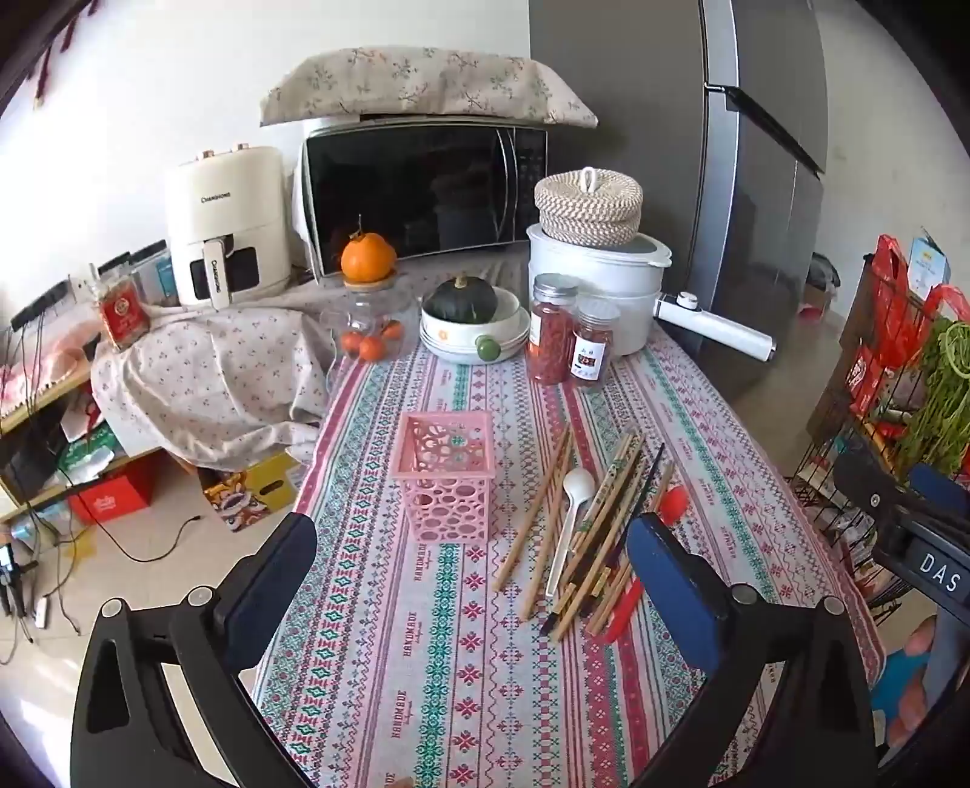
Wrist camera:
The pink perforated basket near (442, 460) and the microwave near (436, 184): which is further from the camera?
the microwave

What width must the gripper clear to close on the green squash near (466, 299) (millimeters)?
107 millimeters

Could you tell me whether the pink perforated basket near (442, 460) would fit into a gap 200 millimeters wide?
yes

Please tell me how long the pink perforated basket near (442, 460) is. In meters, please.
0.115 meters

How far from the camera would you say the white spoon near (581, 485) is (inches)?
14.3 inches

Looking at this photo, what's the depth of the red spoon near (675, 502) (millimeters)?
342 millimeters

